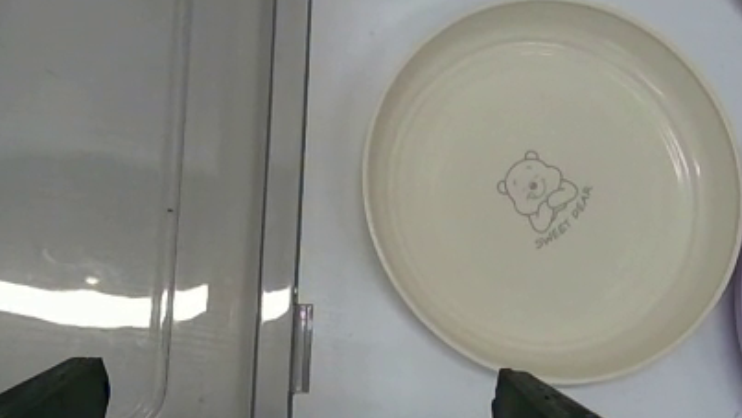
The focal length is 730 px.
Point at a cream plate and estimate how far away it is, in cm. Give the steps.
Location: (555, 201)
Edge pixels: (415, 53), (691, 329)
Apparent size = sqrt((691 - 415)^2 + (329 - 53)^2) = 390 px
Physical size: about 20.2 cm
Distance = focal length * physical size / apparent size = 730 * 20.2 / 390 = 37.8 cm
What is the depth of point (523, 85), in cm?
38.6
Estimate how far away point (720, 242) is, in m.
0.383
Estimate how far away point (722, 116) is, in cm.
38.3
